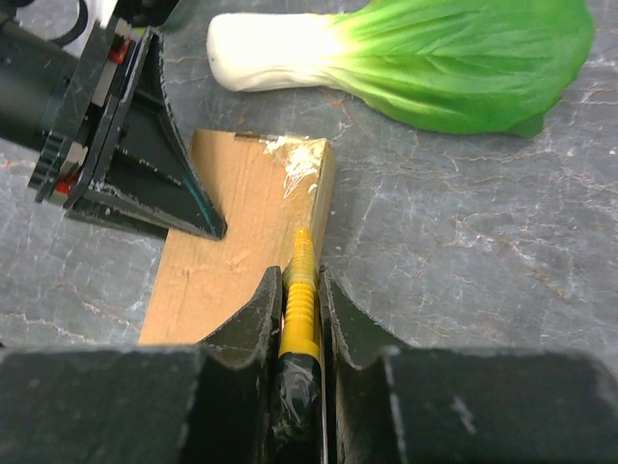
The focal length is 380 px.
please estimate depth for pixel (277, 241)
About 22.4 centimeters
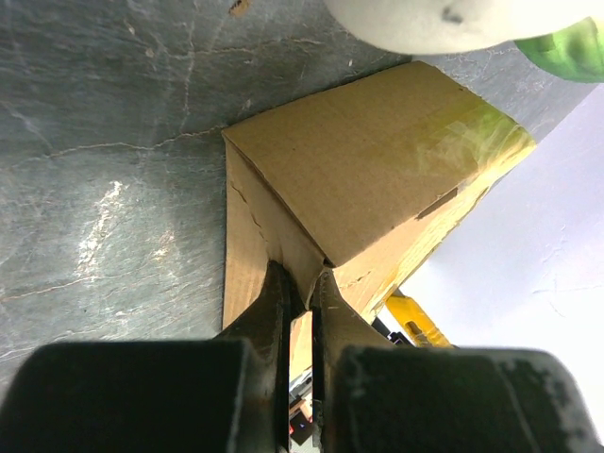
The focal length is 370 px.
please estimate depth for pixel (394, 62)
About 13.7 centimeters
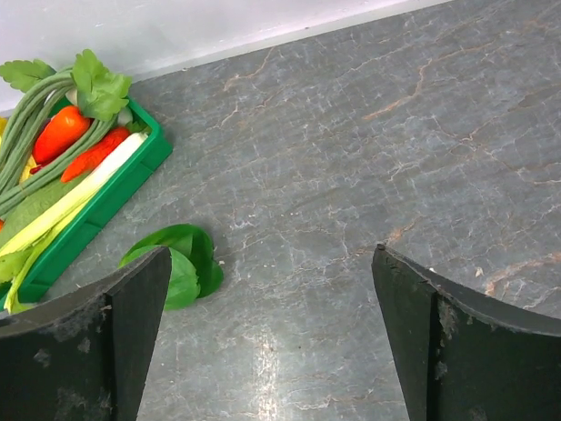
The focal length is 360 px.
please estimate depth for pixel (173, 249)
About 42.5 centimeters
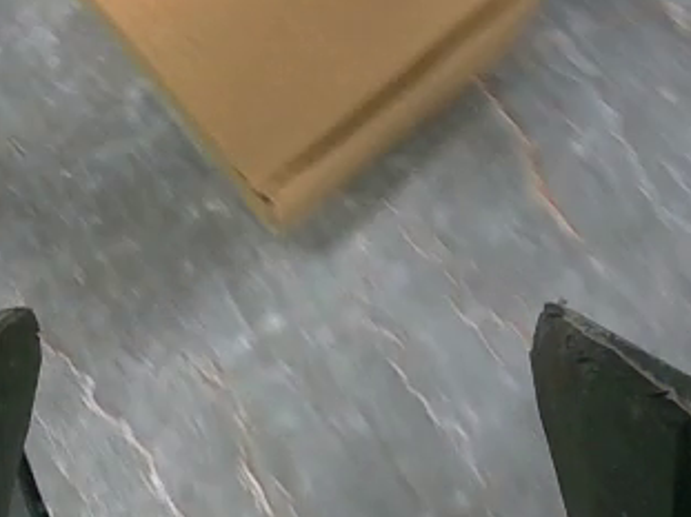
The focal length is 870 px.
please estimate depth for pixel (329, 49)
About 21.9 centimeters
